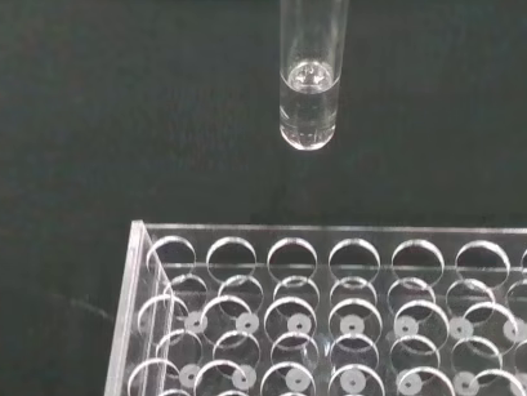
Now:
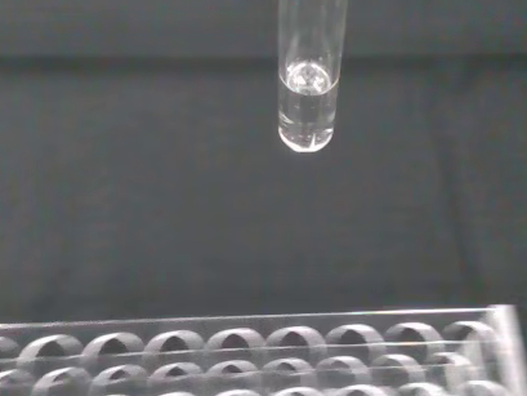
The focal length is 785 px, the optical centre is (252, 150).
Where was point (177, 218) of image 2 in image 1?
[385, 142]
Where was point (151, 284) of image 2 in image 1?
[361, 205]
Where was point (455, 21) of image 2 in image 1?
out of view
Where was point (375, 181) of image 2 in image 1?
out of view
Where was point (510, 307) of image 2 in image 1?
out of view
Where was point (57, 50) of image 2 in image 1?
out of view
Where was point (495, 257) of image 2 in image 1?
out of view
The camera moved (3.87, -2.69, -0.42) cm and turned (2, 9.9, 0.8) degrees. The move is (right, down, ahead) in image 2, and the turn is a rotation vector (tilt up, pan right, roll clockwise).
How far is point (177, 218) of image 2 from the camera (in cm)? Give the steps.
Match in image 1: (385, 142)
Lens distortion: small
Without the rotation = (385, 142) rotated by (-2, -9.9, -0.8) degrees = (248, 169)
Shift in x = 248 − 177 = 71 px
Pixels from centre = 248 − 252 = -4 px
Depth = (focal length × move right − pixels from centre × move ahead) / shift = (785 × 3.87 − (-4) × (-0.42)) / 71 = (3037.95 − 1.68) / 71 = 3036.27 / 71 = 42.8 cm
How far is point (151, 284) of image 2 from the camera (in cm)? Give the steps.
Match in image 1: (361, 205)
Lens distortion: small
Without the rotation = (361, 205) rotated by (-2, -9.9, -0.8) degrees = (226, 231)
Shift in x = 226 − 151 = 75 px
Pixels from centre = 226 − 252 = -26 px
Depth = (focal length × move right − pixels from centre × move ahead) / shift = (785 × 3.87 − (-26) × (-0.42)) / 75 = (3037.95 − 10.92) / 75 = 3027.03 / 75 = 40.4 cm
